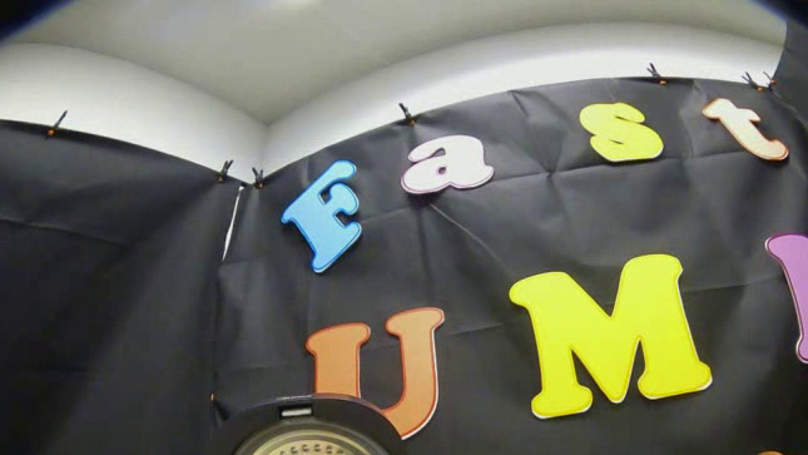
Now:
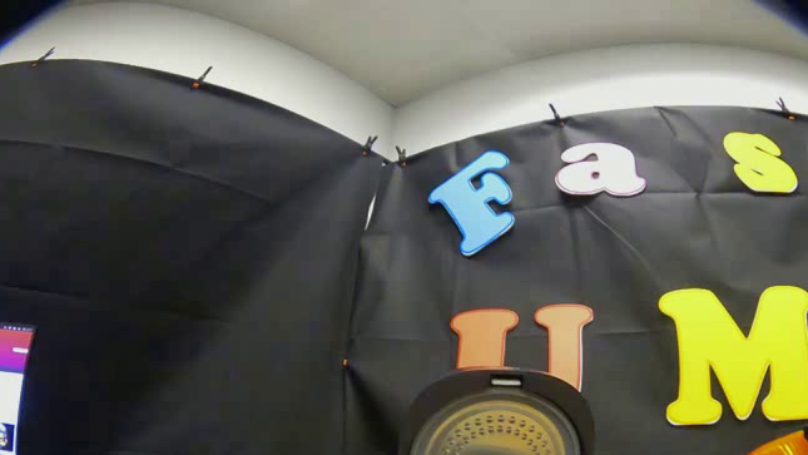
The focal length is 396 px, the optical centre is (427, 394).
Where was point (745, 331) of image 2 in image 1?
[608, 309]
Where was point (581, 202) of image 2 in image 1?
[428, 200]
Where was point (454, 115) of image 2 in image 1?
[322, 126]
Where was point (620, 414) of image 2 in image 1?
[483, 414]
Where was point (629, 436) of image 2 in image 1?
[497, 436]
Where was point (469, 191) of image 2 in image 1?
[318, 205]
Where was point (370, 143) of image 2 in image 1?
[226, 168]
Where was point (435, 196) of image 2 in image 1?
[287, 215]
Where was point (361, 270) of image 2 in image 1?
[220, 301]
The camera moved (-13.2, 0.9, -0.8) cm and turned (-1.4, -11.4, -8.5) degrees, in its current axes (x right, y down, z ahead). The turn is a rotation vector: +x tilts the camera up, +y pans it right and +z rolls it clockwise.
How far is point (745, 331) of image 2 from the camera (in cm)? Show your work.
In image 1: (608, 309)
Lens distortion: too large to triangulate
Depth by eye ≈ 54.8 cm
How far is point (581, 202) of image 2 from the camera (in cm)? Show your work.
In image 1: (428, 200)
Lens distortion: too large to triangulate
Depth by eye ≈ 79.1 cm
